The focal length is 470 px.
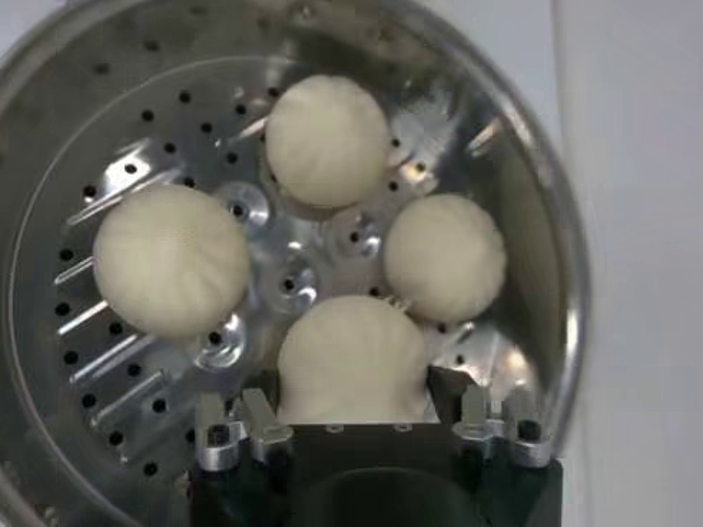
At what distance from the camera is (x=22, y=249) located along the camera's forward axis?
22.6 centimetres

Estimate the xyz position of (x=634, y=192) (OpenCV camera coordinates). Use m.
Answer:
(0.283, -0.071, 0.479)

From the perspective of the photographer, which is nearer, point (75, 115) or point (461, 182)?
point (75, 115)

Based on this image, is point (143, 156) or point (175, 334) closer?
point (175, 334)

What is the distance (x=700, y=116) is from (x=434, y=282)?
0.348m

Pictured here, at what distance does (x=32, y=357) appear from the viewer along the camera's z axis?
219 mm

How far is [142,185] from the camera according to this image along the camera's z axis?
259 mm

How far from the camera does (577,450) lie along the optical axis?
1.580 feet

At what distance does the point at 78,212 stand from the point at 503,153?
238 millimetres

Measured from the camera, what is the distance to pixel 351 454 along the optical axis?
147 mm

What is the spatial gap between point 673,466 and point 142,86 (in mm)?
504

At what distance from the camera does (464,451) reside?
150 mm

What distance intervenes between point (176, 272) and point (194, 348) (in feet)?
0.176

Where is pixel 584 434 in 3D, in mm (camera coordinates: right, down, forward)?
(240, 176, 488)

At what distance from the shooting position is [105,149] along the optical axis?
0.254 meters

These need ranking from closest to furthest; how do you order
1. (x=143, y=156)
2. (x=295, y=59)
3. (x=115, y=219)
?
(x=115, y=219)
(x=143, y=156)
(x=295, y=59)

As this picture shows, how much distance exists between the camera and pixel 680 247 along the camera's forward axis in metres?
0.429

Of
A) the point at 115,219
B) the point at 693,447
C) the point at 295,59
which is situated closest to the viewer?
the point at 115,219

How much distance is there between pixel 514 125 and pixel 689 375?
0.977 ft

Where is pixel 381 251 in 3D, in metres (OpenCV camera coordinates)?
(0.018, -0.007, 0.287)

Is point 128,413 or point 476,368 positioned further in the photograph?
point 476,368

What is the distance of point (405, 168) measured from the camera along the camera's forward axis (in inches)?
12.00

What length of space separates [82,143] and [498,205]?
0.779 ft
